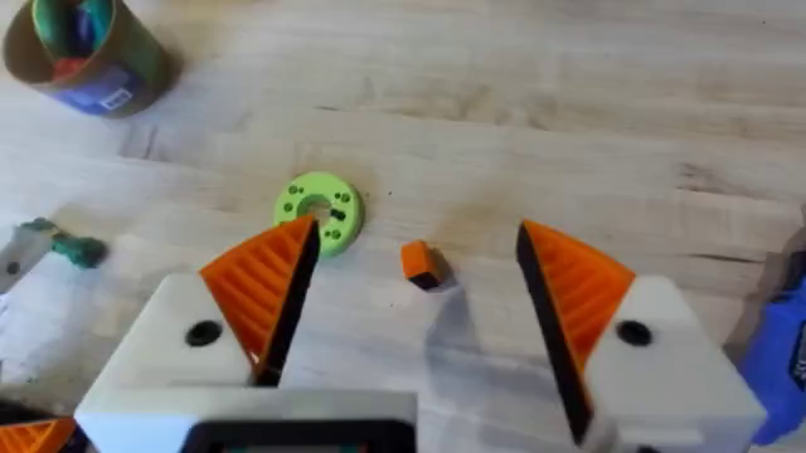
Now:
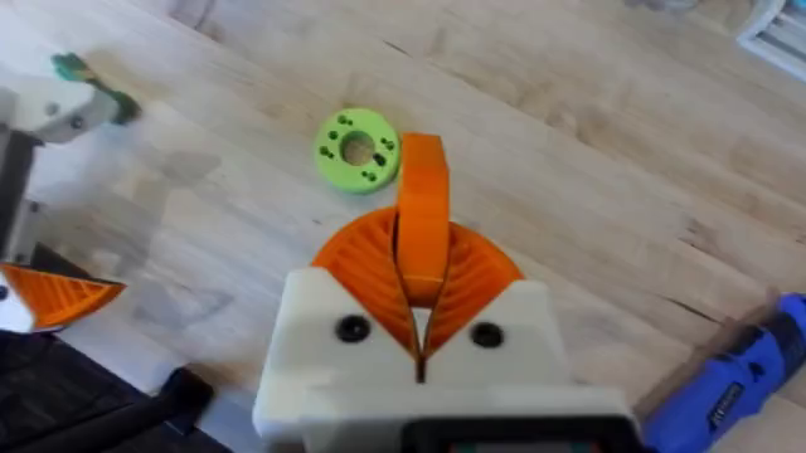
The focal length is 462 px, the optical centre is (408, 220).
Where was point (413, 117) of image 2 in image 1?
[363, 165]
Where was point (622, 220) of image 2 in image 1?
[609, 190]
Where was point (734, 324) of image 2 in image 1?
[779, 257]
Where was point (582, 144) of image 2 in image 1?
[538, 130]
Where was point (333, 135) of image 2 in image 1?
[288, 207]
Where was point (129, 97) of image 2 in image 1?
[94, 239]
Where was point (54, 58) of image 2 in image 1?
[20, 226]
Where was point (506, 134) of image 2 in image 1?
[459, 148]
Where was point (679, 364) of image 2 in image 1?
[737, 323]
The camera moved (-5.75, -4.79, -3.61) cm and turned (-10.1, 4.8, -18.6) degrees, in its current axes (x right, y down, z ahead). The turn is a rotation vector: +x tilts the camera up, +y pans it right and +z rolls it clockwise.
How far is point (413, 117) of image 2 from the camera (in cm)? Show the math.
Match in image 1: (363, 165)
Lens distortion: small
With the camera's turn undone = (363, 165) rotated by (10.1, -4.8, 18.6) degrees = (356, 61)
Parallax in x = 356 - 413 = -57 px
Pixels from centre = 356 - 408 = -52 px
Depth = (focal length * move right - pixels from centre * move ahead) / parallax = (462 * (-5.75) - (-52) * (-3.61)) / (-57) = (-2656.5 - 187.72) / (-57) = -2844.22 / (-57) = 49.9 cm
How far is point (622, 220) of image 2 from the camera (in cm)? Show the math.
Match in image 1: (609, 190)
Lens distortion: small
With the camera's turn undone = (609, 190) rotated by (10.1, -4.8, 18.6) degrees = (580, 169)
Parallax in y = 169 - 220 = -51 px
Pixels from centre = 169 - 220 = -51 px
Depth = (focal length * move down - pixels from centre * move ahead) / parallax = (462 * (-4.79) - (-51) * (-3.61)) / (-51) = (-2212.98 - 184.11) / (-51) = -2397.09 / (-51) = 47.0 cm
